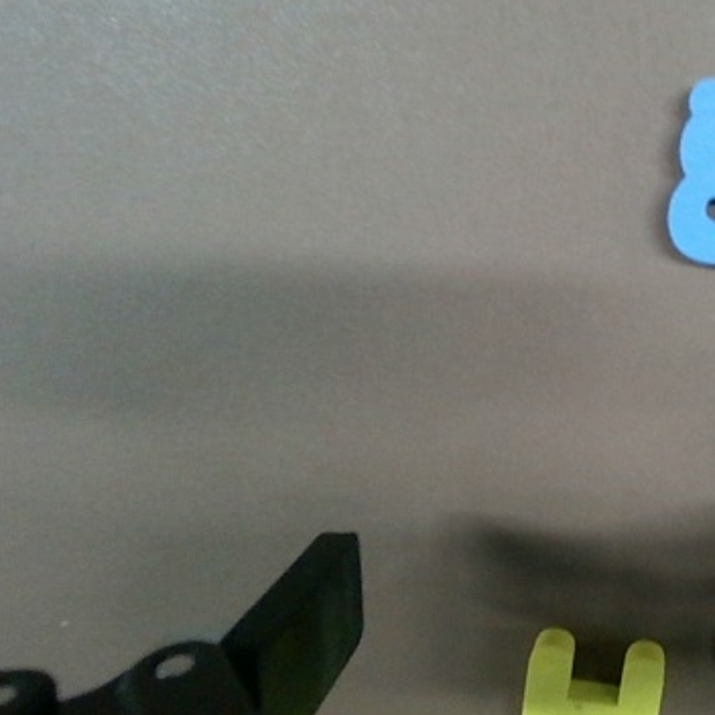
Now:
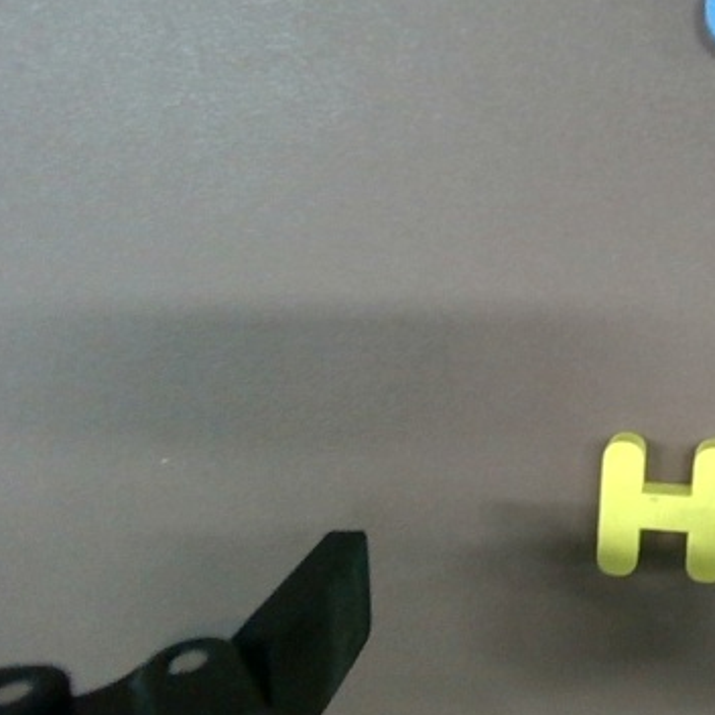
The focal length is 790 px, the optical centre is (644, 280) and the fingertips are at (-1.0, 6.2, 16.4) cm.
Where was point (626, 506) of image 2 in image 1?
[549, 712]
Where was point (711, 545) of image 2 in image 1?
out of view
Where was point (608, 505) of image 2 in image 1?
[530, 709]
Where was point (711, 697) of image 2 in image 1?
out of view
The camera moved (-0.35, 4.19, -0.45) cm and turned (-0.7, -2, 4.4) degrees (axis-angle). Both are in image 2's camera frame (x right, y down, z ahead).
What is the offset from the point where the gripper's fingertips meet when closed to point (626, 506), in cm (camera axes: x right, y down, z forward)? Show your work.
Match in image 1: (549, 712)
Lens distortion: small
Without the rotation = (549, 712) rotated by (0.7, 2, -4.4) degrees = (610, 703)
Parallax in y = 703 − 506 = 197 px
Pixels from centre = 703 − 280 = 423 px
Depth = (focal length × move down − pixels from centre × move ahead) ÷ parallax = (790 × 4.19 − 423 × (-0.45)) ÷ 197 = (3310.1 − (-190.35)) ÷ 197 = 3500.45 ÷ 197 = 17.8 cm
Right of the camera = (x − centre x) × depth ÷ focal length = (626 − 644) × 17.8 ÷ 790 = -0.4 cm
Down from the camera = (y − centre y) × depth ÷ focal length = (506 − 280) × 17.8 ÷ 790 = 5.1 cm
Offset = (right, down, depth) − fingertips = (-0.4, 5.1, 17.8) − (-1.0, 6.2, 16.4) = (0.6, -1.1, 1.4) cm
Would the fingertips close on that exact spot? maybe
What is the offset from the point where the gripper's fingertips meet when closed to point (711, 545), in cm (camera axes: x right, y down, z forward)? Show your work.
Match in image 1: out of view, so can't triangulate
Estimated depth ≈ 17.5 cm
Right of the camera = (x − centre x) × depth ÷ focal length = (711 − 644) × 17.5 ÷ 790 = 1.5 cm
Down from the camera = (y − centre y) × depth ÷ focal length = (545 − 280) × 17.5 ÷ 790 = 5.9 cm
Offset = (right, down, depth) − fingertips = (1.5, 5.9, 17.5) − (-1.0, 6.2, 16.4) = (2.5, -0.3, 1.1) cm
Would the fingertips close on that exact spot? maybe
